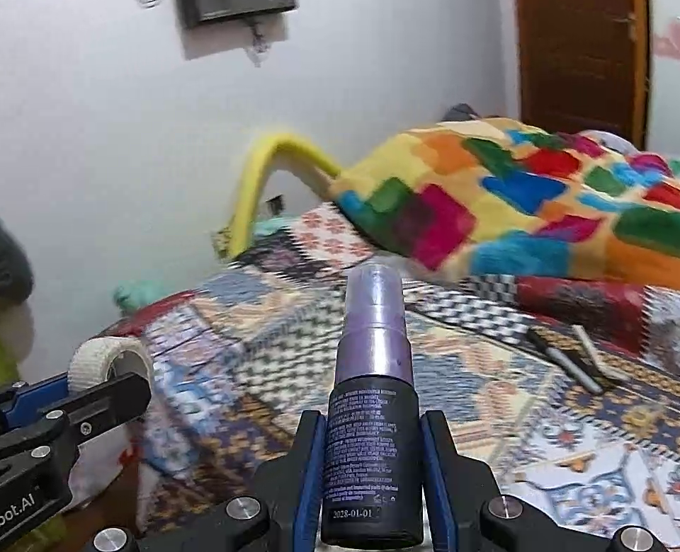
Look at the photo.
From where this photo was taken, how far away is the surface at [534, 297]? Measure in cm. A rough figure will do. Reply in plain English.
From where the picture was taken, the surface at [534, 297] is about 62 cm away.
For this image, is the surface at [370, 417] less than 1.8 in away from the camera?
No.
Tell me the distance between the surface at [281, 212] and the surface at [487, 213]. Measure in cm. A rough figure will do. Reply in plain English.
The Euclidean distance from the surface at [281, 212] to the surface at [487, 213] measures 100 cm.
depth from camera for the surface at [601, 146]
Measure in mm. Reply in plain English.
From the lens, the surface at [601, 146] is about 1007 mm away.
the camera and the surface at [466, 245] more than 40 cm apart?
Yes.
